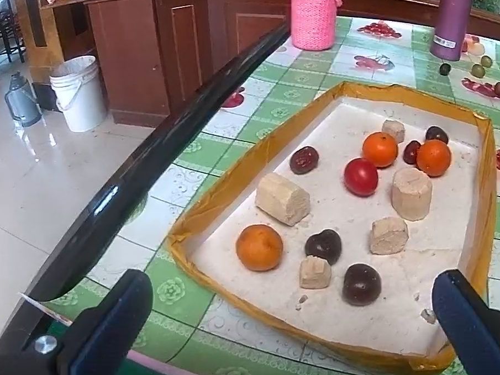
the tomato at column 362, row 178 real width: 31 mm.
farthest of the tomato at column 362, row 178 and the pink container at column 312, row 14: The pink container.
